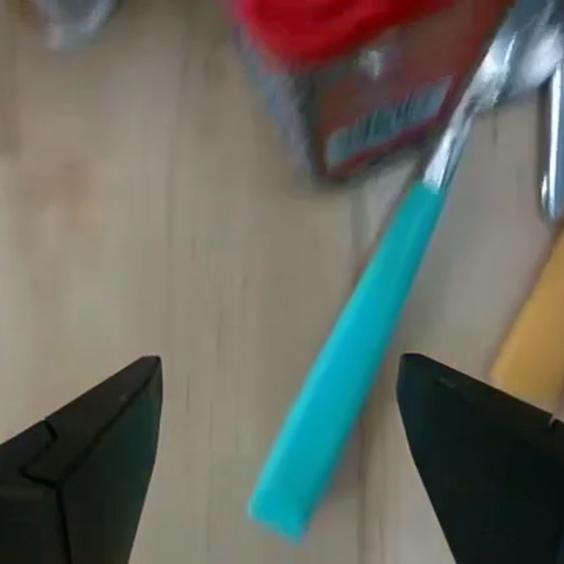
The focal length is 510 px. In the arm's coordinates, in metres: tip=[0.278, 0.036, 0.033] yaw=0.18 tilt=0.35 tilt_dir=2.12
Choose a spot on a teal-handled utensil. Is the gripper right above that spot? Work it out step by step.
Teal-handled utensil: pixel (348, 364)
Spot straight below the gripper: (288, 344)
Error right in the image ≈ 0.018 m
Error up in the image ≈ -0.004 m
Image right, in the arm's axes = (cos(yaw), sin(yaw)) = (cos(0.18), sin(0.18)) = (0.984, 0.179)
Image up, in the arm's axes = (-sin(yaw), cos(yaw)) = (-0.179, 0.984)
Move = error right · image right + error up · image up = 0.018 · (0.984, 0.179) + (-0.004) · (-0.179, 0.984) = (0.018, -0.001) m
New position = tip + move = (0.278, 0.036) + (0.018, -0.001) = (0.296, 0.035) m
Distance to move = √(0.018² + (-0.001)²) = 0.018 m
Lined up (within 0.02 m)? 0.018 < 0.02, so yes
